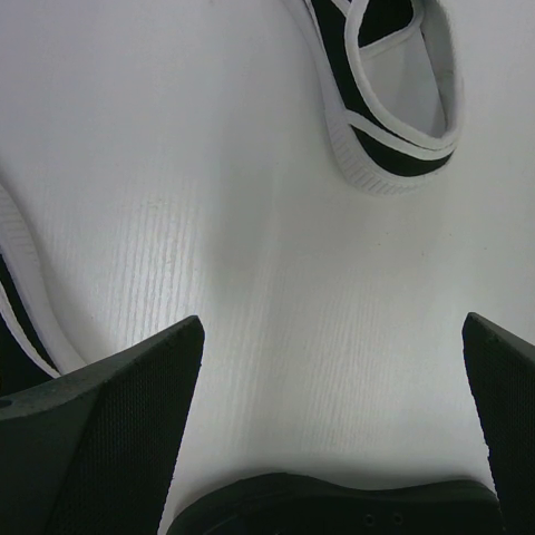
In this shot, the vertical image direction of the sneaker at pixel (x=21, y=350) with respect to the white sole at pixel (x=9, y=229) is down.
Keeping the gripper fixed, to line up with it the white sole at pixel (x=9, y=229) would have to be pushed in this view to the right.
In the image, the sideways direction toward the sneaker at pixel (x=21, y=350) for the gripper is left.
